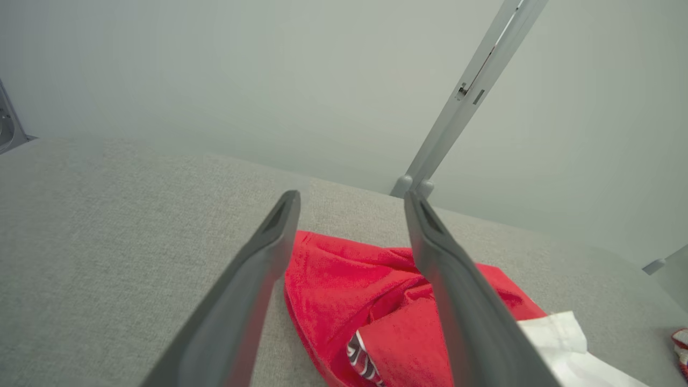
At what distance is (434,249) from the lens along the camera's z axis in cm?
7.8

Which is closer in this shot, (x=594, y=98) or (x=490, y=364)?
(x=490, y=364)

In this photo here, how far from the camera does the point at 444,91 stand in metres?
0.563

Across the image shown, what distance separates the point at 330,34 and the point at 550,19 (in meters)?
0.416

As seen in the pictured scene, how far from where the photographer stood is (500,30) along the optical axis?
493 mm

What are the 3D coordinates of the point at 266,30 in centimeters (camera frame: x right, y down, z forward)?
(-14.4, -28.9, 48.5)

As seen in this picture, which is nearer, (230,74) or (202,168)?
(202,168)

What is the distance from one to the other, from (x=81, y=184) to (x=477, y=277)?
0.347 m

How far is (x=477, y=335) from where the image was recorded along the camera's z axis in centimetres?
5.7

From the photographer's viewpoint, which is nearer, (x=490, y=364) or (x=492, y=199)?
(x=490, y=364)

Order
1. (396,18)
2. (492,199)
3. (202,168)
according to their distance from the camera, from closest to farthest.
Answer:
(202,168)
(396,18)
(492,199)

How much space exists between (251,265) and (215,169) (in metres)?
0.291

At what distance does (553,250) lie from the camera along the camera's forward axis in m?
0.434

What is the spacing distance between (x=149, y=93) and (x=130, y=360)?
57.1 centimetres

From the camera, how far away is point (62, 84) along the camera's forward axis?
20.83 inches

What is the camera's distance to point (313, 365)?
0.191 metres

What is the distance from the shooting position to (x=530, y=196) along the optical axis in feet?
2.462

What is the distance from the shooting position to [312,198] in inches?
13.30

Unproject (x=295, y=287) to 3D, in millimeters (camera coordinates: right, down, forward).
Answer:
(-38, 82, 211)

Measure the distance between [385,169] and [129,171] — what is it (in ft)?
1.750

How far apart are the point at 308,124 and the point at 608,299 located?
612 mm

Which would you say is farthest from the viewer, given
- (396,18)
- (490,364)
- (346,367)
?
(396,18)

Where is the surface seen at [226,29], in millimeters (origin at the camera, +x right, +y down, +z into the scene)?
(-219, -292, 481)
